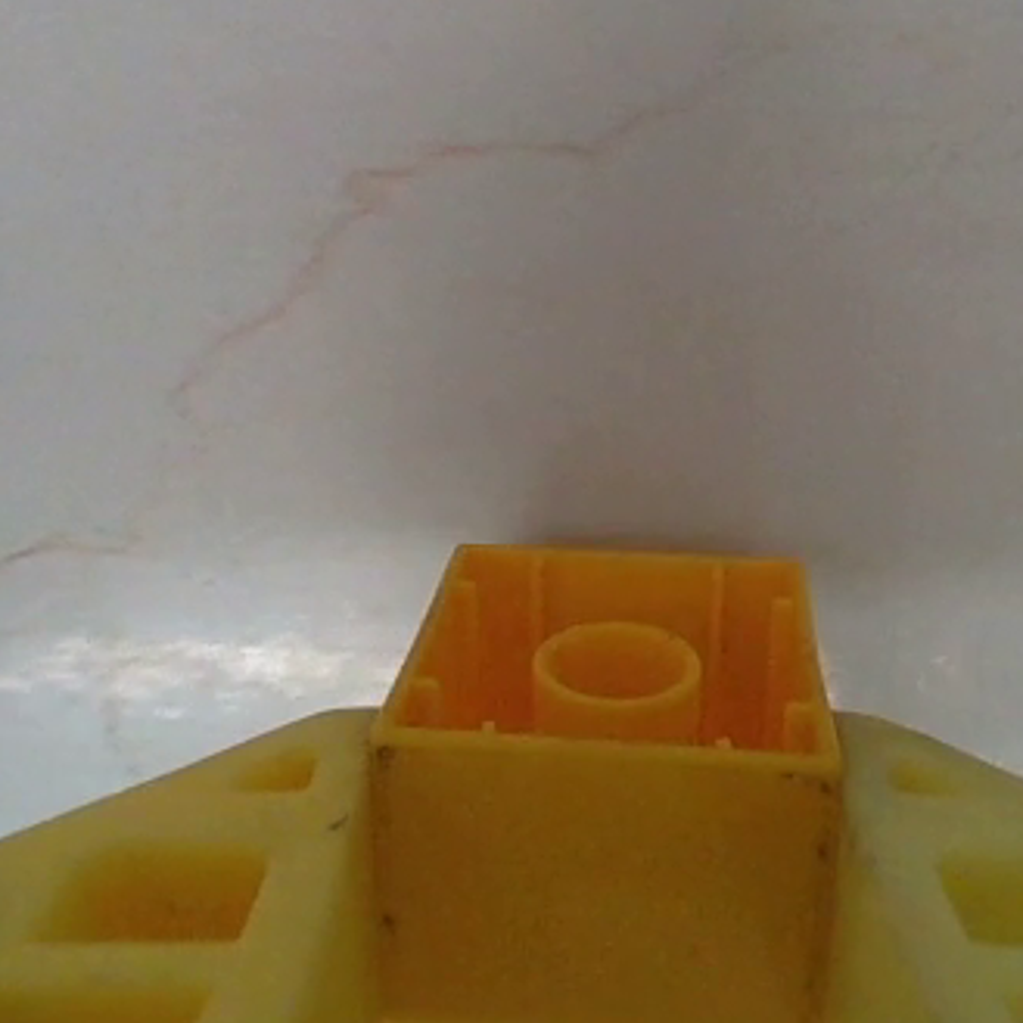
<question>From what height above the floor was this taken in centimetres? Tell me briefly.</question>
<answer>It's 11.1 cm up.</answer>
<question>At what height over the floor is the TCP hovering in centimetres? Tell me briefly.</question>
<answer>I'd estimate 2.8 cm.</answer>
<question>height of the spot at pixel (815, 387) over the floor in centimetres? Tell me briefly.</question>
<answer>Its height is 0.0 cm.</answer>
